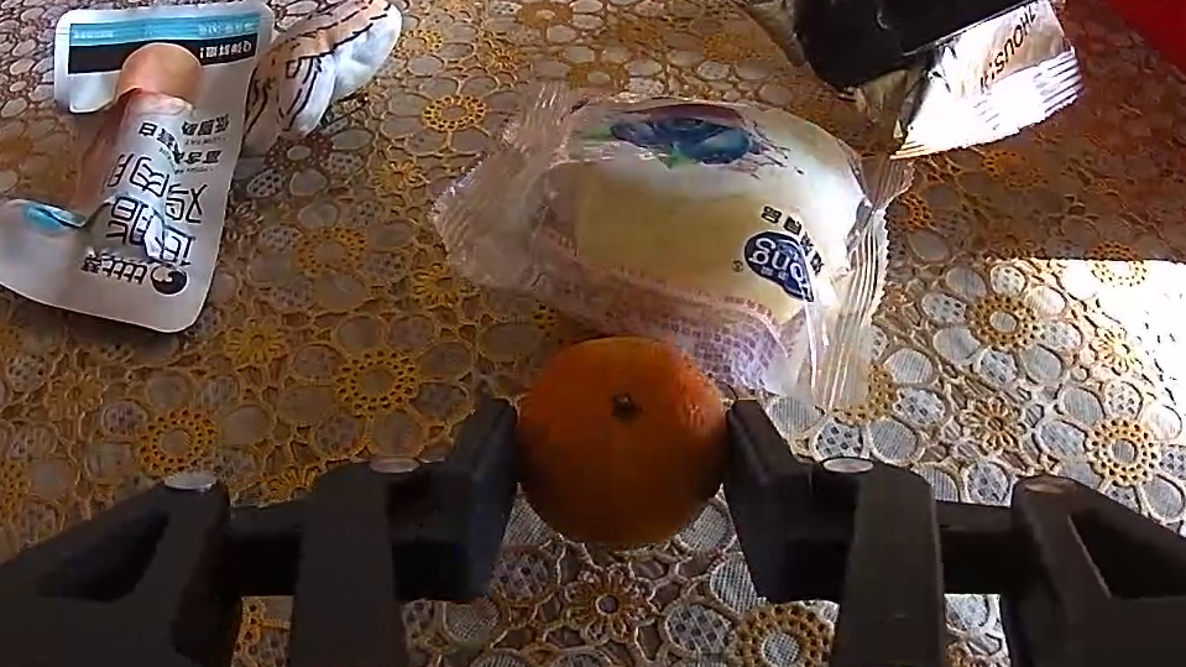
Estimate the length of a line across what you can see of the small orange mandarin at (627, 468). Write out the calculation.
True size ≈ 3.3 cm
Edge pixels: (611, 337), (637, 548)
Apparent size = √((637 - 611)² + (548 - 337)²) = 213 px
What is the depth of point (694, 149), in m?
0.195
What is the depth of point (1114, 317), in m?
0.219
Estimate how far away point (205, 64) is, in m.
0.261
